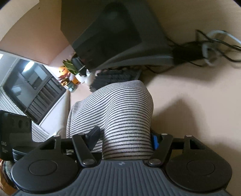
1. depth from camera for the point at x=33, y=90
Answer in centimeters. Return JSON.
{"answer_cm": 248.0}
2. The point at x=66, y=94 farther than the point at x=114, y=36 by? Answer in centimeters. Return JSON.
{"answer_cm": 112.3}
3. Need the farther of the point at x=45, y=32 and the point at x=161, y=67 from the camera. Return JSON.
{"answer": "point at x=45, y=32"}
